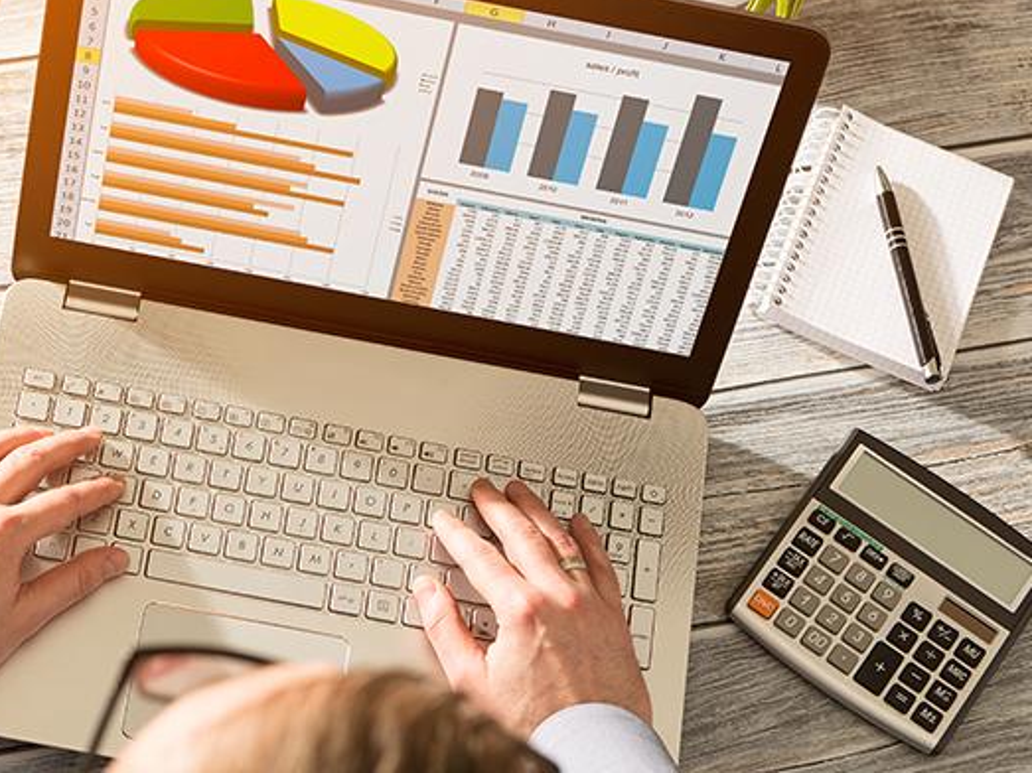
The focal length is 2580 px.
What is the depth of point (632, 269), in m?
1.359
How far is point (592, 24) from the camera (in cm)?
129.3
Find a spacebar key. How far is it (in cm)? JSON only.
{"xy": [235, 578], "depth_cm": 134.7}
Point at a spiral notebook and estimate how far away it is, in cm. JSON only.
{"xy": [855, 249], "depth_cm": 147.7}
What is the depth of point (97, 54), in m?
1.322
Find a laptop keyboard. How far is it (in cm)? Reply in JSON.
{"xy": [310, 505], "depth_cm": 136.9}
